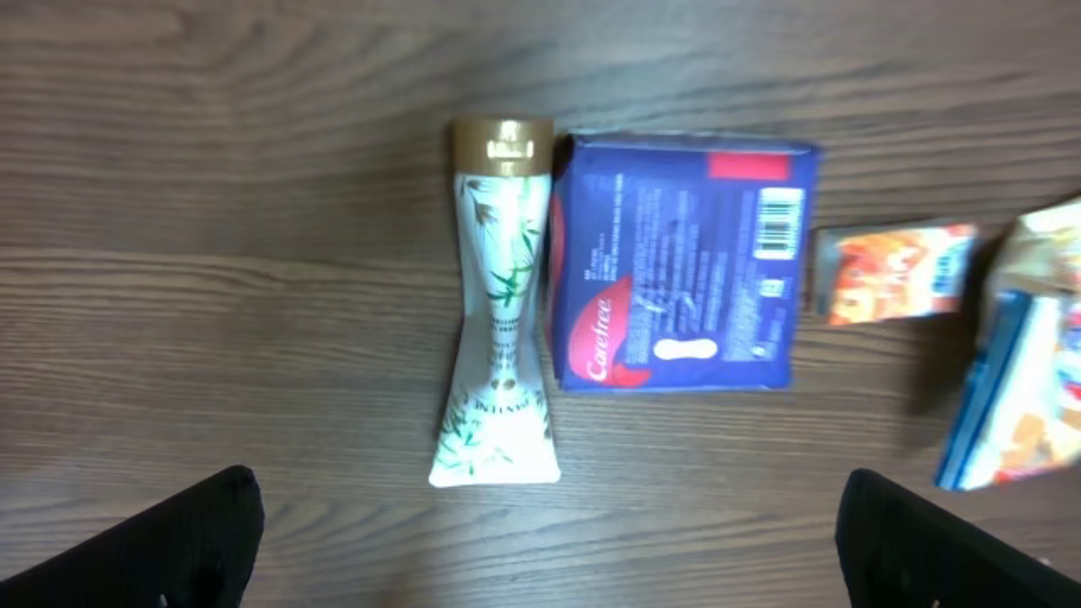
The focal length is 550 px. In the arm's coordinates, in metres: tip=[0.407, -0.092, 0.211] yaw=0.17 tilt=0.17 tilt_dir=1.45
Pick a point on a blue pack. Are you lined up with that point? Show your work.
Blue pack: pixel (681, 208)
Spot straight below the gripper: (522, 271)
Gap right in the image: about 0.071 m
Gap up in the image: about 0.031 m
Image right, in the arm's axes = (cos(yaw), sin(yaw)) = (cos(0.17), sin(0.17)) = (0.986, 0.169)
Image up, in the arm's axes = (-sin(yaw), cos(yaw)) = (-0.169, 0.986)
Move = gap right * image right + gap up * image up = 0.071 * (0.986, 0.169) + 0.031 * (-0.169, 0.986) = (0.065, 0.043) m
Target = tip + move = (0.407, -0.092) + (0.065, 0.043) = (0.472, -0.049) m
Length of the move = sqrt(0.065^2 + 0.043^2) = 0.078 m
Lined up (within 0.02 m)? 0.078 >= 0.02, so no
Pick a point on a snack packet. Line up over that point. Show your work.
Snack packet: pixel (1015, 439)
Spot straight below the gripper: (522, 271)
Gap right in the image: about 0.262 m
Gap up in the image: about -0.088 m
Image right, in the arm's axes = (cos(yaw), sin(yaw)) = (cos(0.17), sin(0.17)) = (0.986, 0.169)
Image up, in the arm's axes = (-sin(yaw), cos(yaw)) = (-0.169, 0.986)
Move = gap right * image right + gap up * image up = 0.262 * (0.986, 0.169) + (-0.088) * (-0.169, 0.986) = (0.273, -0.042) m
Target = tip + move = (0.407, -0.092) + (0.273, -0.042) = (0.680, -0.134) m
Length of the move = sqrt(0.273^2 + (-0.042)^2) = 0.276 m
Lined up already (within 0.02 m)? 0.276 >= 0.02, so no
